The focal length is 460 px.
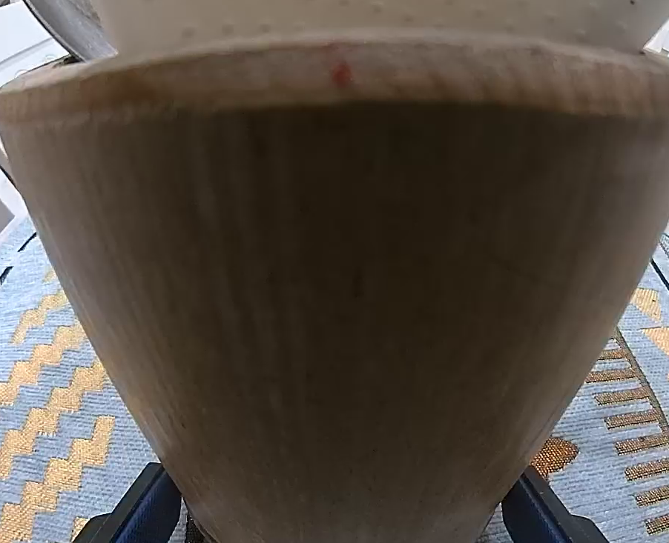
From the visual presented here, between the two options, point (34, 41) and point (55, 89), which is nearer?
point (55, 89)

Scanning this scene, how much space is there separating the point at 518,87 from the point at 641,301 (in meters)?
0.215

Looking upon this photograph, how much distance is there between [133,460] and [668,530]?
18.4 centimetres

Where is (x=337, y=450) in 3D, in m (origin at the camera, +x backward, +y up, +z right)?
(-0.055, -0.022, 0.000)

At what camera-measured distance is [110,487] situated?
124 mm

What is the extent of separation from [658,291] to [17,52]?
1.967 feet

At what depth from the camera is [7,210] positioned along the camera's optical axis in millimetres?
371

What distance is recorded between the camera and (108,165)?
4.1 centimetres

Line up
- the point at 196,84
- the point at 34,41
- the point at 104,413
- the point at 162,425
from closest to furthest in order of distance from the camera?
the point at 196,84, the point at 162,425, the point at 104,413, the point at 34,41

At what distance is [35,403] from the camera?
5.87 inches

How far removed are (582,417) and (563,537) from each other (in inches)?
3.30

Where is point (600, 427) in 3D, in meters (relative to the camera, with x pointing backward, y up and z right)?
(-0.142, -0.053, 0.098)

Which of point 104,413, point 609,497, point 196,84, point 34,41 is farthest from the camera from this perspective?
point 34,41

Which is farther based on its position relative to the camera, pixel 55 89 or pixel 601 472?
pixel 601 472

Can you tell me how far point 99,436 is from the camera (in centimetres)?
13.9

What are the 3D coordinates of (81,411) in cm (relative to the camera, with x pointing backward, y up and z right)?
(-14.7, -4.8, -9.4)

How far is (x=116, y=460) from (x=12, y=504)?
0.147 ft

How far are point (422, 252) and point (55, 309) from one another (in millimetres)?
205

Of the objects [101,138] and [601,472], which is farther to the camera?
[601,472]

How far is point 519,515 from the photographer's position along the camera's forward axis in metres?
0.092

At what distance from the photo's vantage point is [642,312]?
19.1 cm

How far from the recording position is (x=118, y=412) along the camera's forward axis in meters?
0.147

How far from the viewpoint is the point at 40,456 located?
13.1 cm
